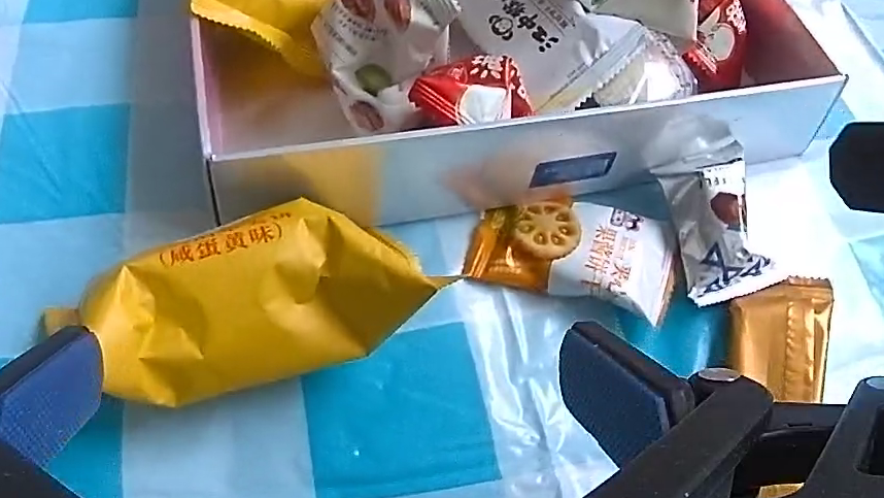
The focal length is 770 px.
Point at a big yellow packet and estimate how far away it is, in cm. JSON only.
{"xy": [245, 312], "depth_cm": 20.2}
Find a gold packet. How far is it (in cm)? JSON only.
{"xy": [780, 334], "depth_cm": 22.3}
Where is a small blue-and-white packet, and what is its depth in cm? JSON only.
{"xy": [715, 221], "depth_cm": 24.5}
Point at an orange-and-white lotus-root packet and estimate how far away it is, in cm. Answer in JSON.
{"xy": [575, 254], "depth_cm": 24.9}
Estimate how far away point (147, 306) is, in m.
0.199
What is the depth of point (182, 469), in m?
0.210
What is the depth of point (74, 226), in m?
0.266
